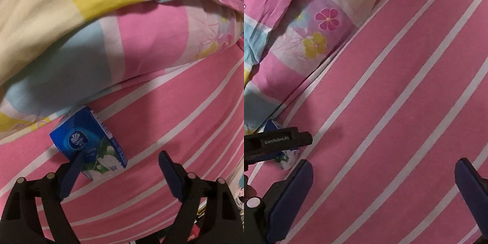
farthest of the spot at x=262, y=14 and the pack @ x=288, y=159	The pack @ x=288, y=159.
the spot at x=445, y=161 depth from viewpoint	23cm.
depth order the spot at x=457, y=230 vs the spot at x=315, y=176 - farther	The spot at x=315, y=176.
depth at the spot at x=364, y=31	28cm.
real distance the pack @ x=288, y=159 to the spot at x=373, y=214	15cm.
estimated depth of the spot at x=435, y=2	25cm.
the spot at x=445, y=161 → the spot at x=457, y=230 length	10cm.
